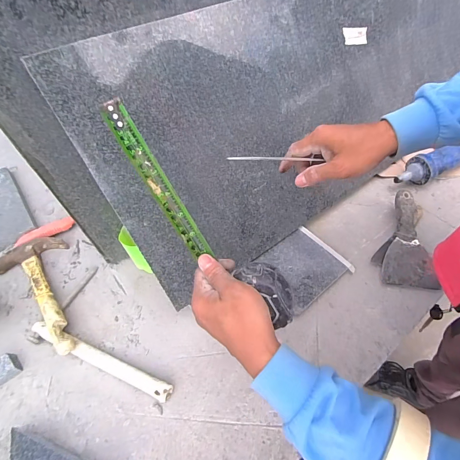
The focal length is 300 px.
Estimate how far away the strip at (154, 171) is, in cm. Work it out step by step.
Edges: (107, 101), (200, 255)
Actual size ≈ 18.4 cm
Size in the image = √((200 - 107)² + (255 - 101)²) = 180 px
Depth = focal length × actual size / size in the image = 300 × 18.4 / 180 = 30.7 cm
